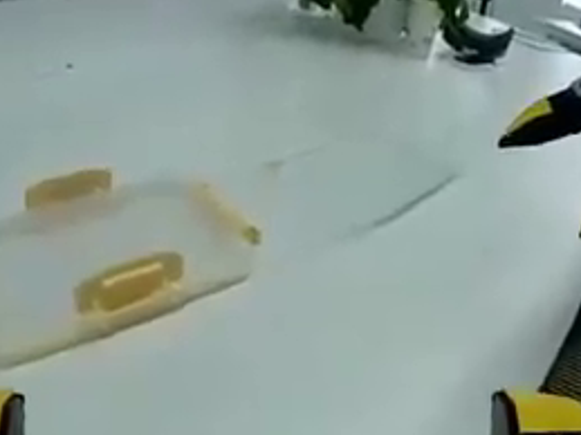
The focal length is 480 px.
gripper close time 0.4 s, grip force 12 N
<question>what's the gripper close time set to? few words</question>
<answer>0.4 s</answer>
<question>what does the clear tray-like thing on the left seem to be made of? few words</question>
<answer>translucent plastic, by the look</answer>
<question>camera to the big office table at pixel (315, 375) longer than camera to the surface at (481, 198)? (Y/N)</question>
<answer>N</answer>
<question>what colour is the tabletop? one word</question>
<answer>white</answer>
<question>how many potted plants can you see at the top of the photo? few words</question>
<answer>just one</answer>
